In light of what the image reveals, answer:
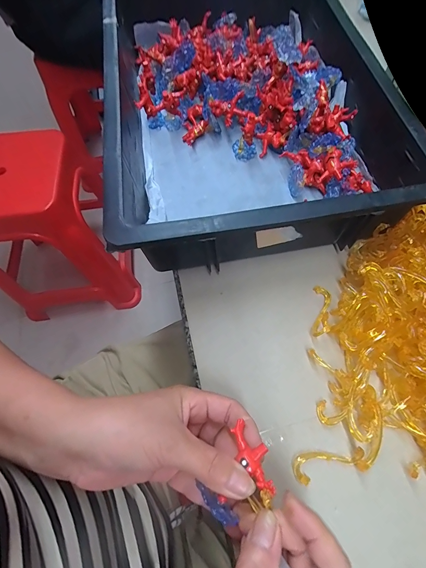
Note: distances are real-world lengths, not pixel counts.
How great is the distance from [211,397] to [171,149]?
1.051ft

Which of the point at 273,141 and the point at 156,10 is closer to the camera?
the point at 273,141

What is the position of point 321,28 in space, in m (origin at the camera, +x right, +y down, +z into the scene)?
(0.166, -0.388, 0.430)

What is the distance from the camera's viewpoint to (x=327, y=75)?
352 mm

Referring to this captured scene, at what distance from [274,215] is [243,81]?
0.272 metres

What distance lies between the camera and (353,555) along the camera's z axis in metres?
0.213

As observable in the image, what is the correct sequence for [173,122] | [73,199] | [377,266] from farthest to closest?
[73,199] > [173,122] > [377,266]

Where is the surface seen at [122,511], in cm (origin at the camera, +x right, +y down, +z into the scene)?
(-7.7, 20.1, 26.4)

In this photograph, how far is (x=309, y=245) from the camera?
0.320 meters

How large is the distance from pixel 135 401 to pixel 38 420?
60 mm

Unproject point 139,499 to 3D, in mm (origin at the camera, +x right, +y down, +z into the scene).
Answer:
(-67, 204, 282)

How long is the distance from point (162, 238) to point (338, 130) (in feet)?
0.825

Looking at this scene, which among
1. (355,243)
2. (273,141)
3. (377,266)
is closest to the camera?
(377,266)

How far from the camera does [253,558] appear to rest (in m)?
0.152

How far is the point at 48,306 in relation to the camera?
1107mm

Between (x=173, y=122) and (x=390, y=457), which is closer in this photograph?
(x=390, y=457)

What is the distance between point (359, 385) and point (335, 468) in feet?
0.235

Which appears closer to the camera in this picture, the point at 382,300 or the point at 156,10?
the point at 382,300

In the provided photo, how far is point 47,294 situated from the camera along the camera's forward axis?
3.490 feet

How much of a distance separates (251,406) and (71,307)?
3.313 ft

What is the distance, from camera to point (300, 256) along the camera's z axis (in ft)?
1.069

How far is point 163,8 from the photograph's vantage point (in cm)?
44.9

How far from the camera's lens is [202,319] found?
304 millimetres
